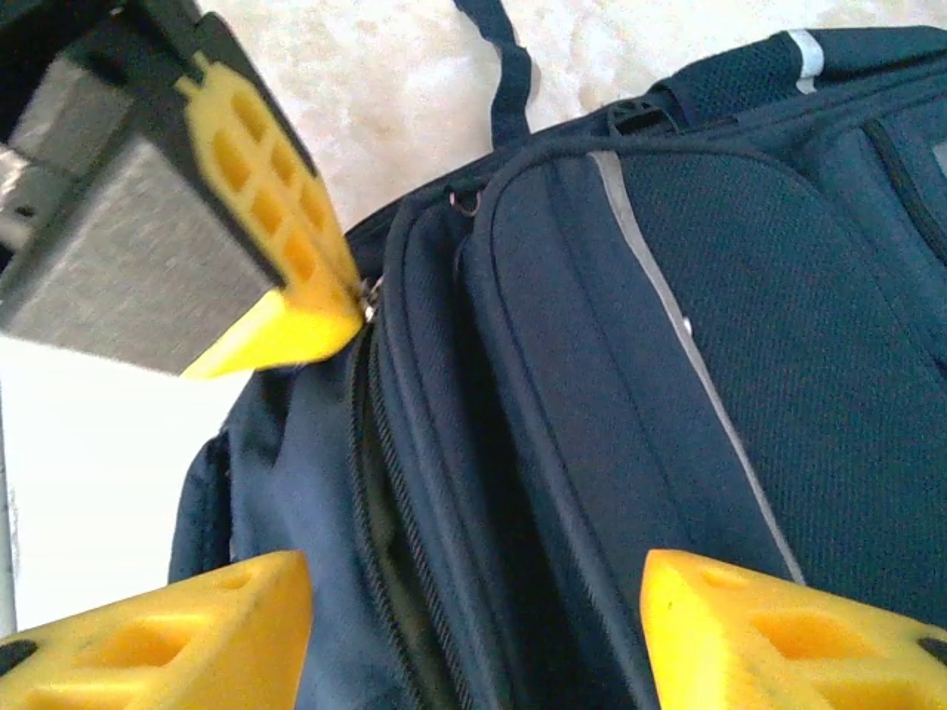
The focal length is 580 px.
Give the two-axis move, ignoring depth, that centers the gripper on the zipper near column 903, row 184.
0.172 meters to the right, 0.036 meters up.

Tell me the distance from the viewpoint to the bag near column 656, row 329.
0.153 meters.

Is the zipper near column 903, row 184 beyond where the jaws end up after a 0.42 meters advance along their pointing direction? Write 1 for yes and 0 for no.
0

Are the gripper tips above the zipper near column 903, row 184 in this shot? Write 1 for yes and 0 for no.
0.

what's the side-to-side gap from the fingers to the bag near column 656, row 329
0.048 meters to the right.

